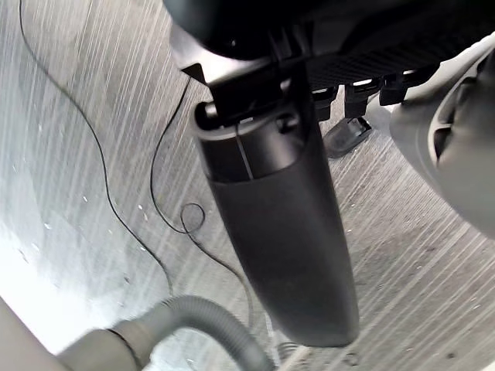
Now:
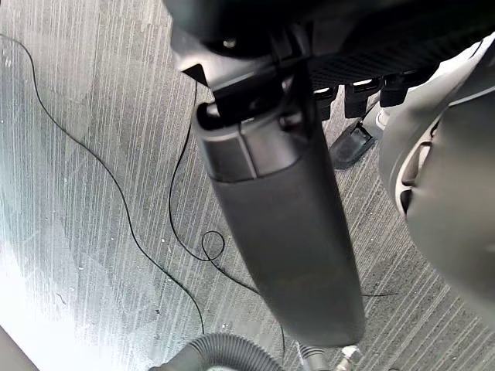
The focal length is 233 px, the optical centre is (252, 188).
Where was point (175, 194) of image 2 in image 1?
[159, 160]
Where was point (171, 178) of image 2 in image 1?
[157, 143]
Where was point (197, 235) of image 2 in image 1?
[177, 206]
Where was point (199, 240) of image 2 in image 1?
[179, 211]
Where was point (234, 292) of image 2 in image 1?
[208, 267]
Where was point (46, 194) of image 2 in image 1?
[16, 141]
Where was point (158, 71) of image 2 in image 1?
[160, 23]
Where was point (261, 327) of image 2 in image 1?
[230, 303]
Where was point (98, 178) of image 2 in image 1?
[77, 130]
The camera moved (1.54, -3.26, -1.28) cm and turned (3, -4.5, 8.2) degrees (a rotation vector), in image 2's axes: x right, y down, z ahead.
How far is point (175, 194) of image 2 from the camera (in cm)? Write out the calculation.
Same point in image 1: (159, 160)
Lens distortion: small
Without the rotation = (159, 160) rotated by (-3, 4.5, -8.2) degrees = (178, 185)
Parallax in y = 185 − 194 = -9 px, too small to triangulate
Estimated depth ≈ 77.0 cm
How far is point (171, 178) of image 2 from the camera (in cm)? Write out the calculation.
Same point in image 1: (157, 143)
Lens distortion: small
Without the rotation = (157, 143) rotated by (-3, 4.5, -8.2) degrees = (174, 169)
Parallax in y = 169 − 178 = -9 px, too small to triangulate
Estimated depth ≈ 76.0 cm
